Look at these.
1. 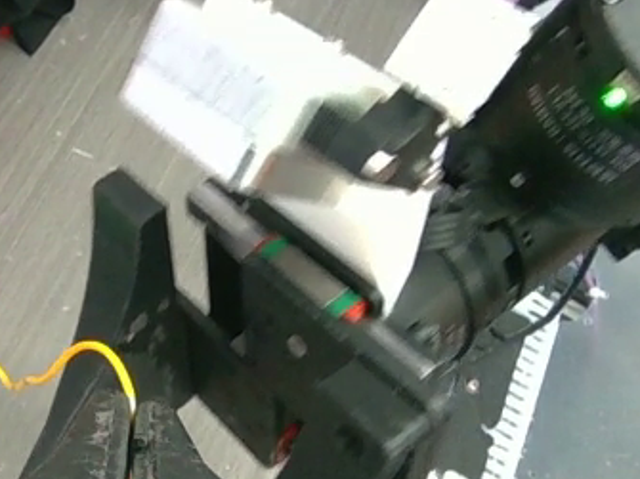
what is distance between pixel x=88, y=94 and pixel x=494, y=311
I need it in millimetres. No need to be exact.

490

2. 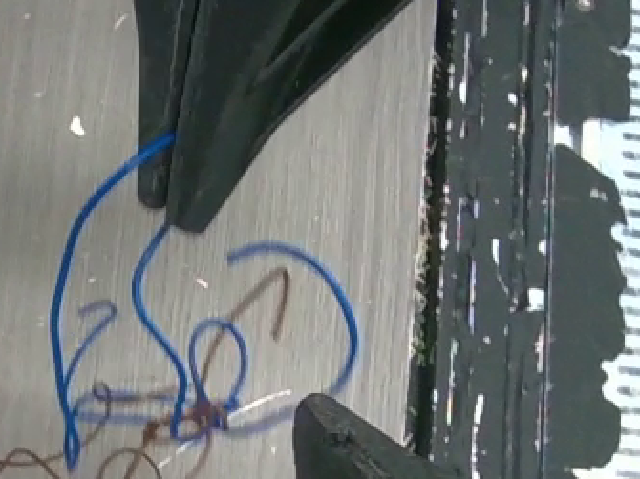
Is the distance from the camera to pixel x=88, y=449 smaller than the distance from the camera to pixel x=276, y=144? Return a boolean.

True

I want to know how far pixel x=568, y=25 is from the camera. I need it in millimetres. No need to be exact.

520

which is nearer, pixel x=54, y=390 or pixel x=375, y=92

pixel x=54, y=390

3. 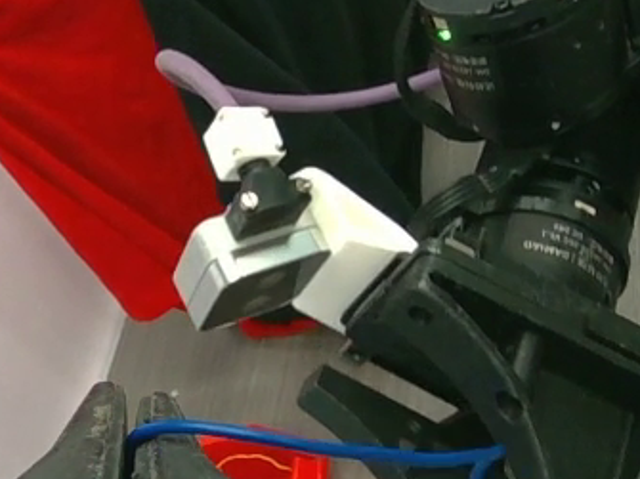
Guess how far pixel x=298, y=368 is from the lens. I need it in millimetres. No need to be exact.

756

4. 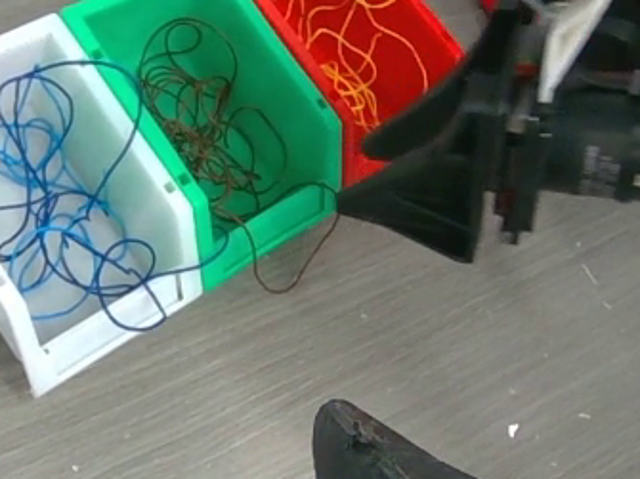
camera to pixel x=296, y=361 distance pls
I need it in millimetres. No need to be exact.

544

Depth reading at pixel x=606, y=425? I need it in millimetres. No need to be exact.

642

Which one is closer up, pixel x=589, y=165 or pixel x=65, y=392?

pixel x=589, y=165

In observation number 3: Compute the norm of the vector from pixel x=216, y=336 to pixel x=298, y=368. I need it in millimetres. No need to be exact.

115

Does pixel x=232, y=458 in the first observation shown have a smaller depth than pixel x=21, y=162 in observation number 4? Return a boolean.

False

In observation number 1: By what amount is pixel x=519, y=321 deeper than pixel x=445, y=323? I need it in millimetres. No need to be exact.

468

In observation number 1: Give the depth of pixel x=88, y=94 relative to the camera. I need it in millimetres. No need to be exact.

657

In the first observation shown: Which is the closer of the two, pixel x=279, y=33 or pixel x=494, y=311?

pixel x=279, y=33

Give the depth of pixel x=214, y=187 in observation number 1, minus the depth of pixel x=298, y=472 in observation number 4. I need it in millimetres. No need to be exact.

-291

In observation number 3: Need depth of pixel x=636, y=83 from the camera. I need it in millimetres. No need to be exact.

309

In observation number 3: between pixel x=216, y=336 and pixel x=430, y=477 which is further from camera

pixel x=216, y=336

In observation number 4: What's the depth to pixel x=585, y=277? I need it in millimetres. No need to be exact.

688

